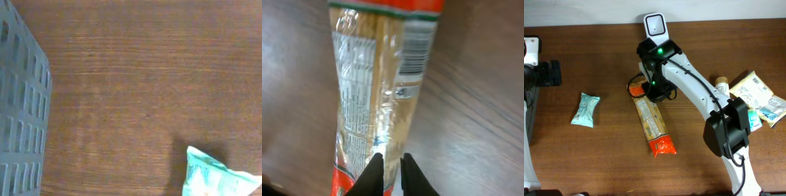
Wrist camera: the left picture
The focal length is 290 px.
<question>What distance is the spot at (x=247, y=103) from the camera at? Answer in inches.</question>
<answer>14.1 inches</answer>
<question>Is the spot at (x=246, y=101) in front of the spot at (x=50, y=1), as seen from the camera?</question>
<answer>yes</answer>
<question>How far does the spot at (x=180, y=132) lie from the point of view of this shot? Answer in inches.</question>
<answer>14.1 inches</answer>
<question>the depth at the spot at (x=43, y=39)? Answer in inches.</question>
<answer>15.9 inches</answer>
<question>How far from the spot at (x=180, y=132) is the spot at (x=43, y=39)? Answer in inches.</question>
<answer>8.8 inches</answer>
<question>Distance between the spot at (x=79, y=97) and the spot at (x=246, y=101) please
Answer in inches.</question>
<answer>8.3 inches</answer>
<question>What distance separates the spot at (x=79, y=97) from the camera? Answer in inches.</question>
<answer>14.9 inches</answer>
<question>What is the true 3D distance from the spot at (x=50, y=1) to the spot at (x=247, y=103)? Answer in inches.</question>
<answer>11.8 inches</answer>
